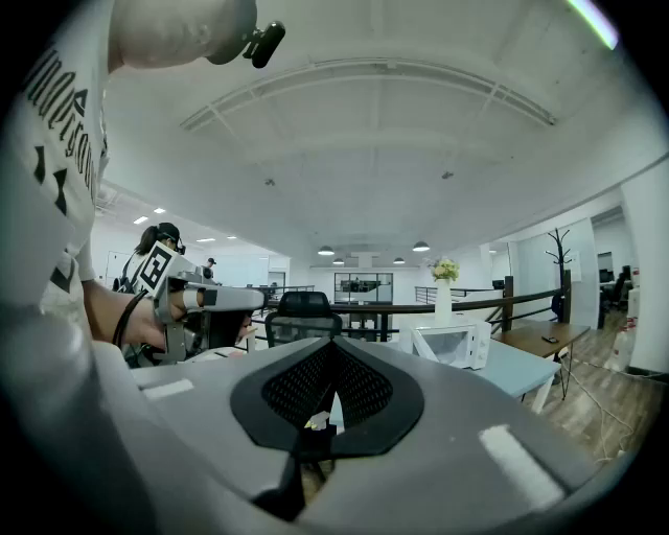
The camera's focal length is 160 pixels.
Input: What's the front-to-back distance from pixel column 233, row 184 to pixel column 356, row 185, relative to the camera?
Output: 0.90m
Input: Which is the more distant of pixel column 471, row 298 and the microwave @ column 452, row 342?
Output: Pixel column 471, row 298
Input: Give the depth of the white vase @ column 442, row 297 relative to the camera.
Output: 0.77m
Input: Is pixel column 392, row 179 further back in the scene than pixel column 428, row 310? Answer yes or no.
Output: Yes
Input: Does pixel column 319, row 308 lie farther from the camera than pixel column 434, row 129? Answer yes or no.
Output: No
